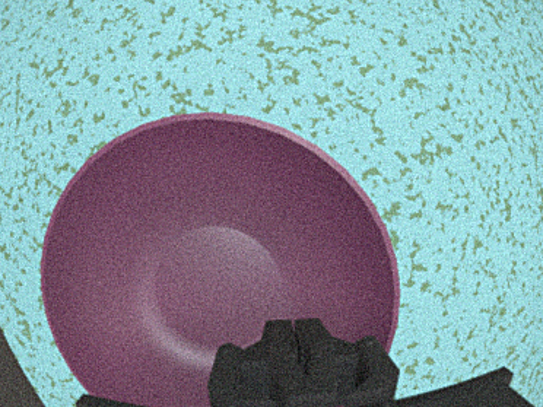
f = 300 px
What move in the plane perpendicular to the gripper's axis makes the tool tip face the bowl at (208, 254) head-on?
1.7 inches to the left, then 1.0 inches up.

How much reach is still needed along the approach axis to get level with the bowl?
~2.0 inches.

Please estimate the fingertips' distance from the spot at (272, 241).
~2.4 inches.

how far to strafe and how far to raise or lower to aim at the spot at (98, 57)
4.9 inches to the left, then 6.0 inches up.

